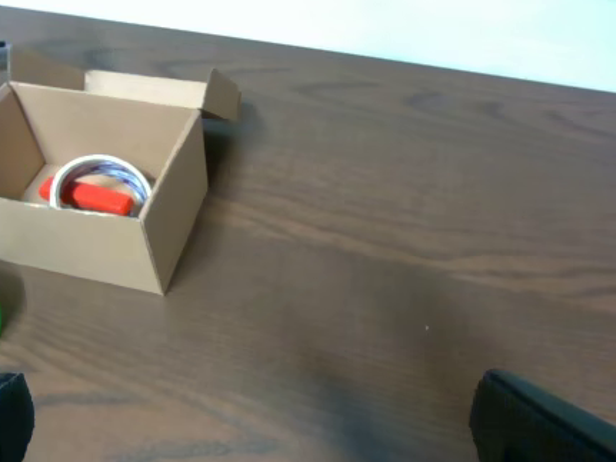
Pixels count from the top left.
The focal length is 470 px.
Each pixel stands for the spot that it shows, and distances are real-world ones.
distance from the spot at 490,132 to the spot at 127,335:
18 inches
distance camera to the spot at 490,132:
22 inches
front-most of the spot at 609,384, the spot at 182,10:
the spot at 609,384
range to the spot at 43,213:
13 inches
